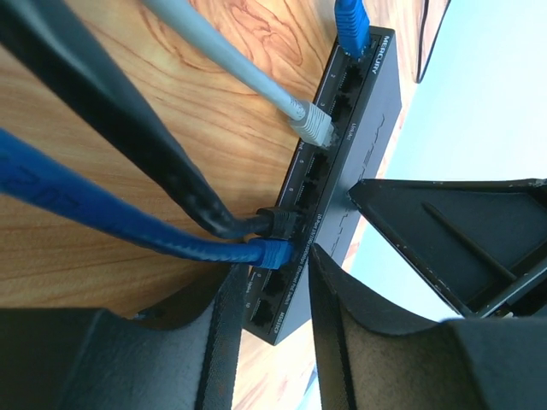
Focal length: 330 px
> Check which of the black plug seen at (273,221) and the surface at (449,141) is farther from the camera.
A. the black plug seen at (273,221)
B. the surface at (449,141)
B. the surface at (449,141)
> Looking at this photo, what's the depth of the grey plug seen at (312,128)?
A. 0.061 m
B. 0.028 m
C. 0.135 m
C. 0.135 m
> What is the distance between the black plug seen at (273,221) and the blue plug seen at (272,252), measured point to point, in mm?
14 mm
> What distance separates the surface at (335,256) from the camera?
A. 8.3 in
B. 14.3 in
A. 8.3 in
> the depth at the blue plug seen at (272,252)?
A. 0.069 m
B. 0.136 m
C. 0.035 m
B. 0.136 m
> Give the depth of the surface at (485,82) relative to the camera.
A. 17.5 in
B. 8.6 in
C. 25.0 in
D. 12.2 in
A. 17.5 in
